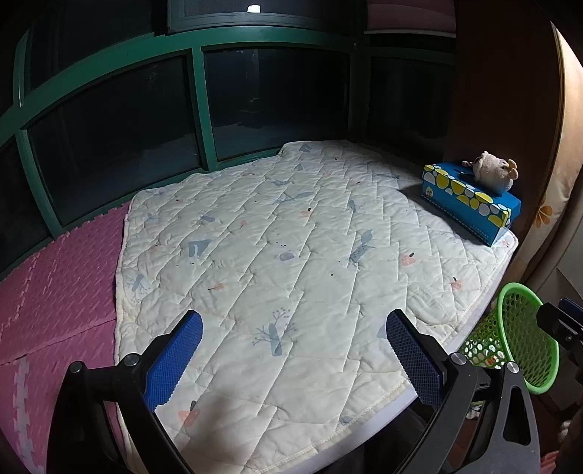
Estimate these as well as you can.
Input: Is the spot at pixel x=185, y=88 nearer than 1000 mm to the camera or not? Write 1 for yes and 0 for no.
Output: 1
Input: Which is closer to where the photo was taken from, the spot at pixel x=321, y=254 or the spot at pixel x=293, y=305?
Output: The spot at pixel x=293, y=305, it seems.
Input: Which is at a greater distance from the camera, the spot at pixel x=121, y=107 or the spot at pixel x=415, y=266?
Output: The more distant is the spot at pixel x=121, y=107.
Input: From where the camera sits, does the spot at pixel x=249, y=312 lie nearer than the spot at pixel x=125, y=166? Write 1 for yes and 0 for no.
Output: 1
